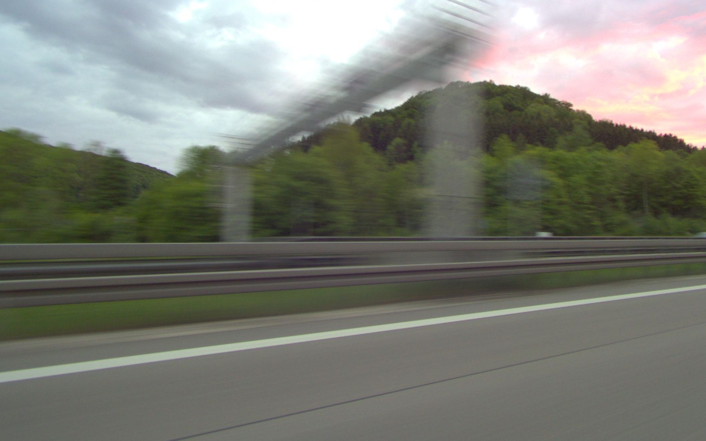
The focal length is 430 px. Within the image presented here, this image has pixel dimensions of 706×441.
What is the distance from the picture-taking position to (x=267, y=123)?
2155 cm

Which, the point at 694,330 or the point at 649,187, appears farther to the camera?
the point at 649,187

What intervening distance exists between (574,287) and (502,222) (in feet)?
154

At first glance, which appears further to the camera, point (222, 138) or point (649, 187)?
point (649, 187)

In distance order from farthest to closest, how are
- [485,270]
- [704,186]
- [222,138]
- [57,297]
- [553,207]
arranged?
[704,186]
[553,207]
[222,138]
[485,270]
[57,297]

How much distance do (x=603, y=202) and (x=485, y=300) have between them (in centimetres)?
7763

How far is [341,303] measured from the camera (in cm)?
780

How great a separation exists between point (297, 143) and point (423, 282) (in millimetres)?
13197

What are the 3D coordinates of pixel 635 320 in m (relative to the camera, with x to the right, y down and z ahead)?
(4.54, 1.55, 6.83)

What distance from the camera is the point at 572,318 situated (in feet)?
22.5

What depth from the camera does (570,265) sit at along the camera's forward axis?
1045cm

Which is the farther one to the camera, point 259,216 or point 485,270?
point 259,216

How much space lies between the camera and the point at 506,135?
68.5 metres

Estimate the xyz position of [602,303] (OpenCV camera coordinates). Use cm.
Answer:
(479, 153, 820)

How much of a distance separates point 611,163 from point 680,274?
6479 cm

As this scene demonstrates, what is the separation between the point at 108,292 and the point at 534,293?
8273 mm

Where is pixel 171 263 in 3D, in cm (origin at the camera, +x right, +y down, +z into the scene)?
(-374, 86, 880)

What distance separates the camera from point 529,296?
9.03 meters

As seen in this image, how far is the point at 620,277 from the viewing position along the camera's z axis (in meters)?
12.8

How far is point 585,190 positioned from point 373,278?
66490 mm

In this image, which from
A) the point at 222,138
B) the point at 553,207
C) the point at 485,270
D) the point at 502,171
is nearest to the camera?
the point at 485,270

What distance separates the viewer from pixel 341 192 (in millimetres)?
42673

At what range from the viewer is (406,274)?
7916 millimetres
